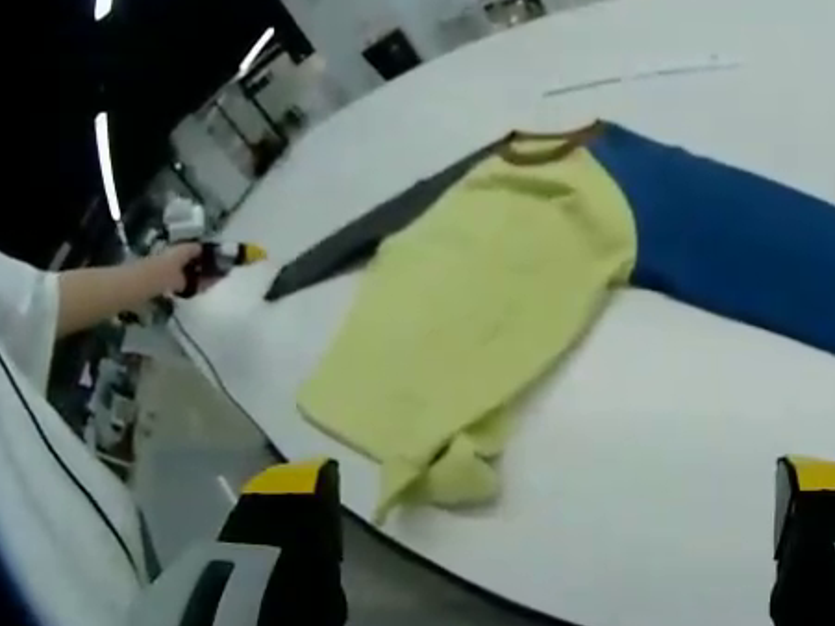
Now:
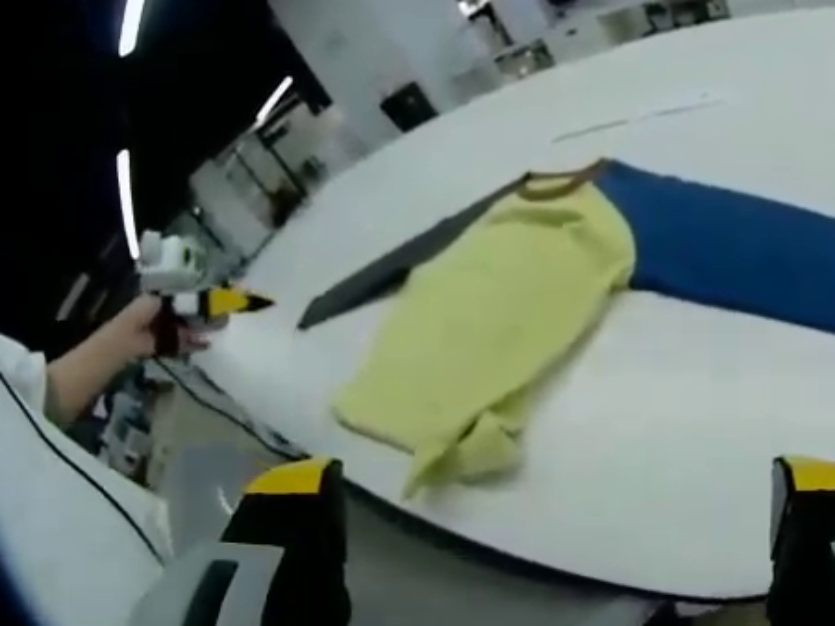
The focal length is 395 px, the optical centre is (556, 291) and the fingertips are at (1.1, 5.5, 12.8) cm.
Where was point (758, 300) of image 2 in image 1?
[769, 312]
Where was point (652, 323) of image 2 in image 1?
[653, 328]
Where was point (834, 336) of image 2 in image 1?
out of view
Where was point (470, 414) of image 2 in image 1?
[442, 437]
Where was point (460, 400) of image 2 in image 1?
[436, 404]
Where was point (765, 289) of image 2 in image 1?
[777, 299]
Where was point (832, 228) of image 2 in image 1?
out of view
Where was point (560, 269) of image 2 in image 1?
[548, 252]
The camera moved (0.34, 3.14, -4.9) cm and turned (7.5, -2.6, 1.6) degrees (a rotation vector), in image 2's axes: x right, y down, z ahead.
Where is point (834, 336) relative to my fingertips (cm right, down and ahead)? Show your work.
Same point in image 1: out of view, so can't triangulate
Estimated depth ≈ 20.6 cm
Right of the camera ≈ 17.8 cm
Down from the camera ≈ 2.8 cm
From the fingertips = (right, down, depth) - fingertips = (17.8, 2.8, 20.6) - (1.1, 5.5, 12.8) = (16.7, -2.7, 7.8) cm
Is that point where the fingertips would close? no
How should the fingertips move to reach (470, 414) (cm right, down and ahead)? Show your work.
Same point in image 1: (442, 437)
Lens distortion: small
Corrected for the turn = (442, 437) rotated by (-7.5, 2.6, -1.6) degrees = (460, 500)
Shift in y = 500 - 414 = 86 px
Pixels from centre = 500 - 291 = 209 px
Depth = (focal length · move down - pixels from centre · move ahead) / shift = (395 · 3.14 - 209 · (-4.9)) / 86 = (1240.3 - (-1024.1)) / 86 = 2264.4 / 86 = 26.3 cm
Right of the camera ≈ -6.1 cm
Down from the camera ≈ 8.6 cm
From the fingertips = (right, down, depth) - fingertips = (-6.1, 8.6, 26.3) - (1.1, 5.5, 12.8) = (-7.2, 3.1, 13.5) cm
Is that point where the fingertips would close? no
